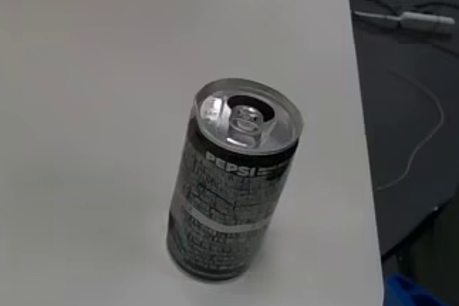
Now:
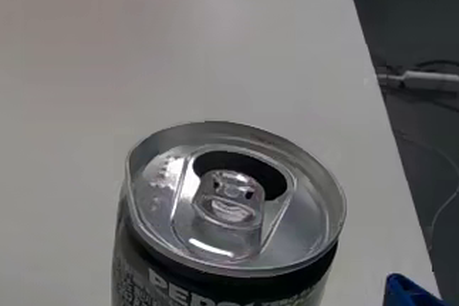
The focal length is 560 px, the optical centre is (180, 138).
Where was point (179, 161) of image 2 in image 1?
[220, 99]
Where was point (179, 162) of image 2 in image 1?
[220, 100]
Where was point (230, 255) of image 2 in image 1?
[245, 146]
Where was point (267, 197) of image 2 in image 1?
[264, 119]
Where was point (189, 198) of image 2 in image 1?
[226, 118]
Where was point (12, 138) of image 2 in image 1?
[85, 74]
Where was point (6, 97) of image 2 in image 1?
[76, 43]
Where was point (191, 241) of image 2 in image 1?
[227, 139]
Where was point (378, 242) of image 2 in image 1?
[337, 155]
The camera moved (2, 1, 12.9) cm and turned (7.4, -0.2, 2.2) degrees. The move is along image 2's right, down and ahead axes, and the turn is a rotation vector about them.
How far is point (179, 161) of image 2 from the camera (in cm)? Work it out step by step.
In image 1: (220, 99)
Lens distortion: small
With the camera's turn undone = (220, 99) rotated by (-7.4, 0.2, -2.2) degrees = (222, 170)
Parallax in x = 222 - 179 = 43 px
Pixels from centre = 222 - 180 = 42 px
Depth = (focal length * move right - pixels from centre * move ahead) / parallax = (560 * 2 - 42 * 12.9) / 43 = (1120 - 541.8) / 43 = 578.2 / 43 = 13.4 cm
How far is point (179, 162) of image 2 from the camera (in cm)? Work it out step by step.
In image 1: (220, 100)
Lens distortion: small
With the camera's turn undone = (220, 100) rotated by (-7.4, 0.2, -2.2) degrees = (222, 171)
Parallax in x = 222 - 179 = 43 px
Pixels from centre = 222 - 180 = 42 px
Depth = (focal length * move right - pixels from centre * move ahead) / parallax = (560 * 2 - 42 * 12.9) / 43 = (1120 - 541.8) / 43 = 578.2 / 43 = 13.4 cm
